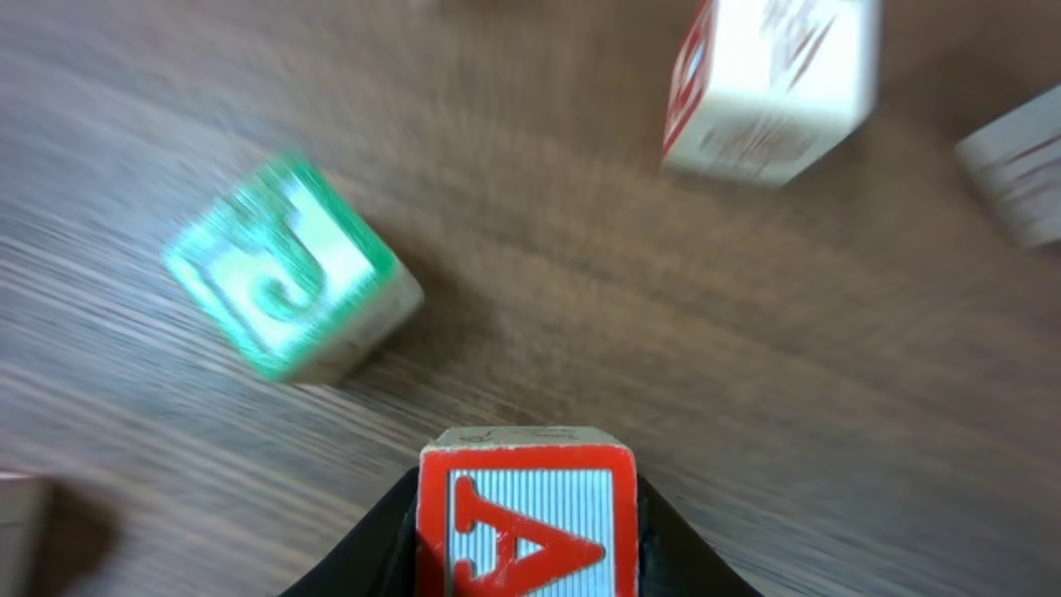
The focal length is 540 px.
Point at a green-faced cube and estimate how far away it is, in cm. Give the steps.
Position in the image: (282, 262)
Endpoints: (228, 336), (358, 218)
Size in pixels = sqrt((358 - 228)**2 + (336 - 218)**2) = 176 px
True size ~ 3.0 cm
Distance from the camera = focal length * true size / size in pixels = 540 * 3.0 / 176 = 9.2 cm
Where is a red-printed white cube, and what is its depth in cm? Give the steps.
Position in the image: (528, 488)
Endpoints: (418, 512), (635, 512)
Size in pixels = 635 - 418 = 217 px
True size ~ 3.1 cm
Distance from the camera = focal length * true size / size in pixels = 540 * 3.1 / 217 = 7.7 cm
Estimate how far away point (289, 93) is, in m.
0.130
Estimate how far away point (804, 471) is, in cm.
11.9
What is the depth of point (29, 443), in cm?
11.3
